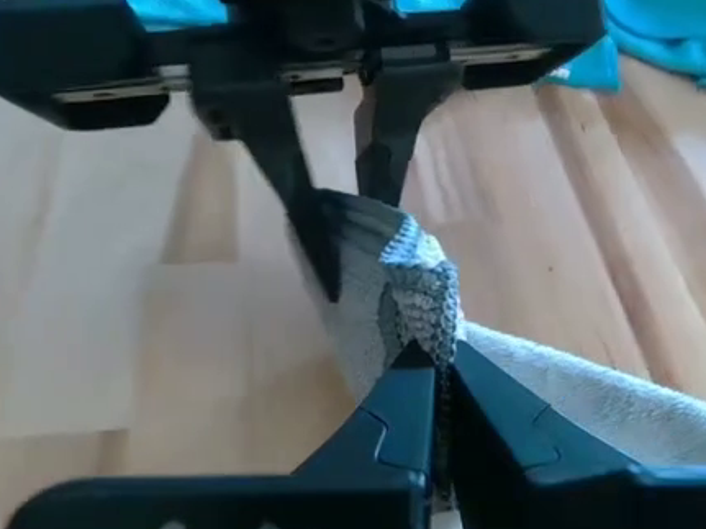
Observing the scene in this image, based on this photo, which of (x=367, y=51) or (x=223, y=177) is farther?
(x=223, y=177)

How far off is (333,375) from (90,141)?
0.168 metres

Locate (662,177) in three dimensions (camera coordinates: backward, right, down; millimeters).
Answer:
(-307, 186, -52)

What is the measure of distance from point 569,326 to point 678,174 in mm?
147

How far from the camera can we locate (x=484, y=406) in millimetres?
74

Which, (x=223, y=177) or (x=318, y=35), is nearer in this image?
(x=318, y=35)

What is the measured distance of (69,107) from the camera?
0.166 metres

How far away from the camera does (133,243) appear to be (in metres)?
0.241

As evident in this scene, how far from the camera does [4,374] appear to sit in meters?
0.203

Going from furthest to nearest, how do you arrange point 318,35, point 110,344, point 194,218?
point 194,218 > point 110,344 > point 318,35

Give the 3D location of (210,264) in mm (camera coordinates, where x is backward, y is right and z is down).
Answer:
(-239, -62, 0)

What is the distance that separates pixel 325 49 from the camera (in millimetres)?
166

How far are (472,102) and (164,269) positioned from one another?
204mm

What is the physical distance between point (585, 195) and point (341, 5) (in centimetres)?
18.9

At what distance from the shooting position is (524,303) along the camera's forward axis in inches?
9.69

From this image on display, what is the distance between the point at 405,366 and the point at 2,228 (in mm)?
219

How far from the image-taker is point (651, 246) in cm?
27.5

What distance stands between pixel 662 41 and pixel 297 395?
36.1cm

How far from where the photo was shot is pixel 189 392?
20.7cm

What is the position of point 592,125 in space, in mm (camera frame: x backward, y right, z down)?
(-325, 151, -88)

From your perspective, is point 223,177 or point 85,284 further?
point 223,177

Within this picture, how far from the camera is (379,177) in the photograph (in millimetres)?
194

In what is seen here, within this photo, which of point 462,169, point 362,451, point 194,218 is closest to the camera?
point 362,451
